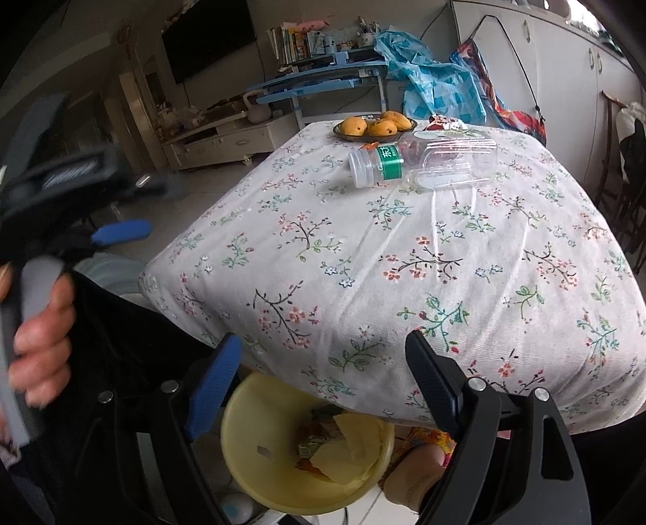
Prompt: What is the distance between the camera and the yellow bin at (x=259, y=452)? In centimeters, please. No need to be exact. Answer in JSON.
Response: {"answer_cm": 30}

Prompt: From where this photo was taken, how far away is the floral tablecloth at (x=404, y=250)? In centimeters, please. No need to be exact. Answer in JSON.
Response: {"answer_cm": 18}

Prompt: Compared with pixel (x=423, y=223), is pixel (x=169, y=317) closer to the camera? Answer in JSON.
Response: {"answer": false}

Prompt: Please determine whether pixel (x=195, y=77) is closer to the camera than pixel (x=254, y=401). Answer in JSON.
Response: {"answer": false}

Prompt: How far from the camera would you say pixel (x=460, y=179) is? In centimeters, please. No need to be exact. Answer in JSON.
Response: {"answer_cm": 23}

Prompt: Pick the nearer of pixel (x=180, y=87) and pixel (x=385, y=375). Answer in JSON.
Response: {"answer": "pixel (x=385, y=375)"}

